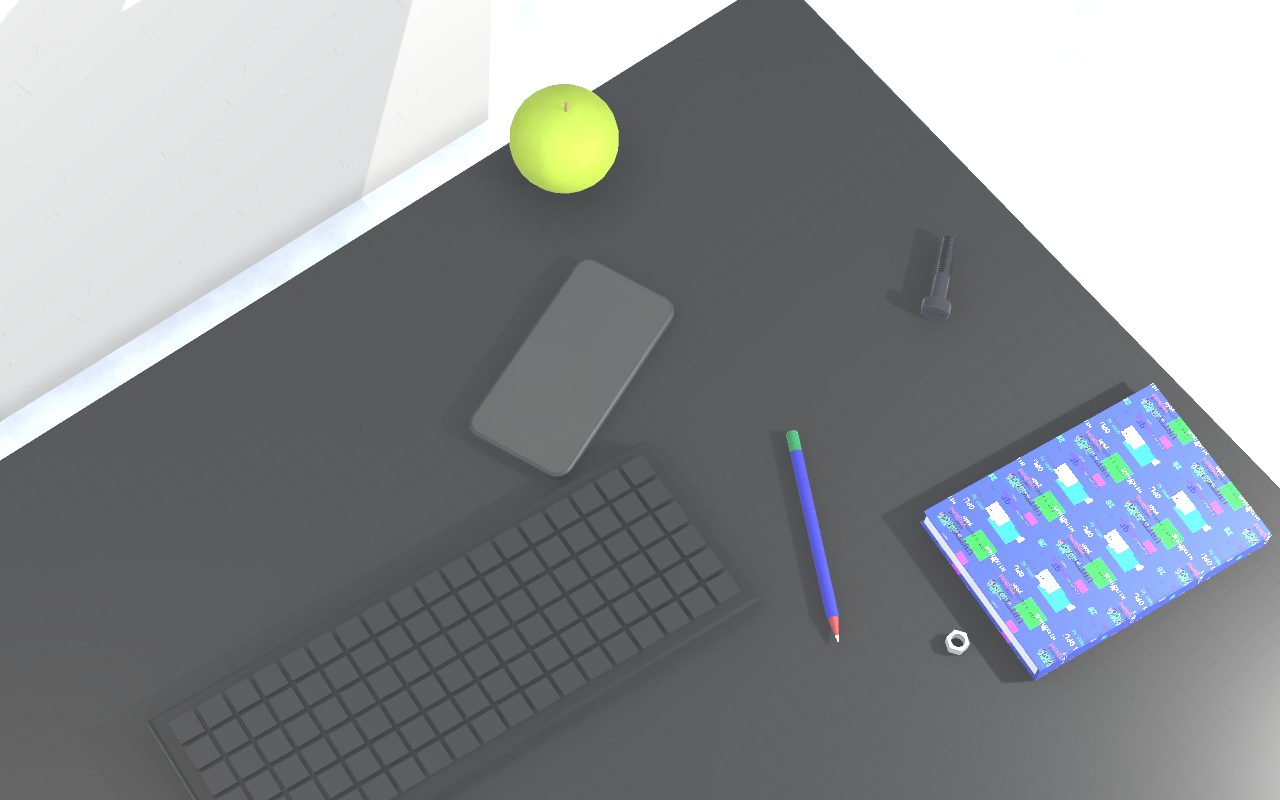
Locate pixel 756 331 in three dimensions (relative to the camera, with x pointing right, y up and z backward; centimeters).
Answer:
(7.6, 4.5, -180.4)

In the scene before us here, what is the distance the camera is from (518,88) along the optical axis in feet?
8.553

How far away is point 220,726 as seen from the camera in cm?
163.7

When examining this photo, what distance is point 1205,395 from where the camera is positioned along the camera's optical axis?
2.499m

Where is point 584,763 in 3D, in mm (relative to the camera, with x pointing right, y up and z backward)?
(-33, -219, -1656)

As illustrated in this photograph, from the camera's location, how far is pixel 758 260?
1.830 metres

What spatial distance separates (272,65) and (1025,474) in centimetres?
81.7

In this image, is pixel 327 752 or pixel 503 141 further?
pixel 503 141

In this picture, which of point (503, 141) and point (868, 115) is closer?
point (868, 115)

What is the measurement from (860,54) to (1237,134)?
36.9 centimetres

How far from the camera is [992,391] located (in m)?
1.795

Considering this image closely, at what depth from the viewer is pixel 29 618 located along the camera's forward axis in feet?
5.499

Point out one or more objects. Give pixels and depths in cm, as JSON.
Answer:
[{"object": "nut", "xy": [959, 636], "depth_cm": 170.7}, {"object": "bolt", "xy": [938, 299], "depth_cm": 180.2}]

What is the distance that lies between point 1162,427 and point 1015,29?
3.223 feet

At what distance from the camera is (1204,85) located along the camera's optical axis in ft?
8.729

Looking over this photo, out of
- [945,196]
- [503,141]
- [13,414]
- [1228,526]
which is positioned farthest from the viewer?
[503,141]

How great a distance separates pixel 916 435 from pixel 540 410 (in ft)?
0.799

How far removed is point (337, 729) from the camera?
5.373 ft
